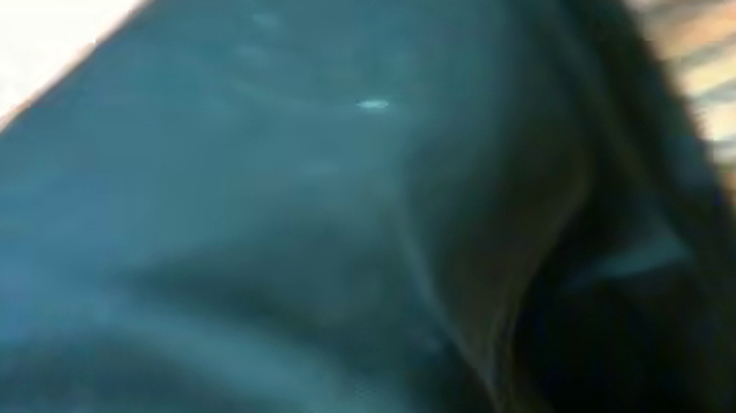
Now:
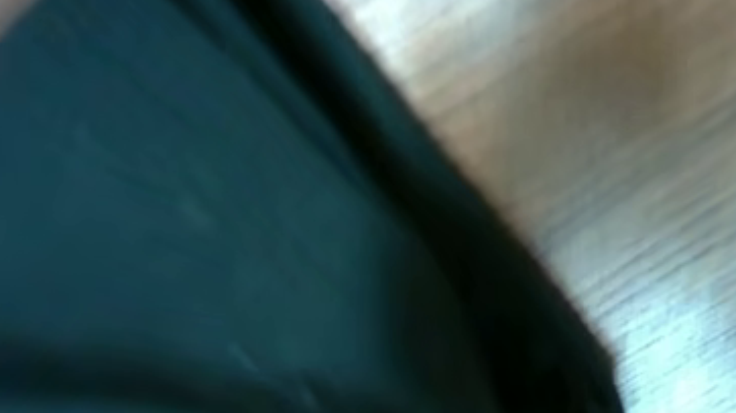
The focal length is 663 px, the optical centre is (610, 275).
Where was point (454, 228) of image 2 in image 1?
[717, 264]
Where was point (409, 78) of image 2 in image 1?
[709, 99]
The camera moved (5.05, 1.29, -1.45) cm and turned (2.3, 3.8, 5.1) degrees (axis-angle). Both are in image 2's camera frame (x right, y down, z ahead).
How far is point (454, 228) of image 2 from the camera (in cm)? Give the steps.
Match in image 1: (717, 264)
Lens distortion: small
Without the rotation = (717, 264) rotated by (-2.3, -3.8, -5.1) degrees = (672, 283)
Parallax in x = 672 - 454 = 218 px
Pixels from centre = 672 - 610 = 62 px
Depth = (focal length * move right - pixels from centre * move ahead) / parallax = (663 * 5.05 - 62 * (-1.45)) / 218 = (3348.15 - (-89.9)) / 218 = 3438.05 / 218 = 15.8 cm
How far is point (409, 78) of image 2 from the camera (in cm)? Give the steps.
Match in image 1: (709, 99)
Lens distortion: small
Without the rotation = (709, 99) rotated by (-2.3, -3.8, -5.1) degrees = (649, 122)
Parallax in x = 649 - 409 = 240 px
Pixels from centre = 649 - 610 = 39 px
Depth = (focal length * move right - pixels from centre * move ahead) / parallax = (663 * 5.05 - 39 * (-1.45)) / 240 = (3348.15 - (-56.55)) / 240 = 3404.7 / 240 = 14.2 cm
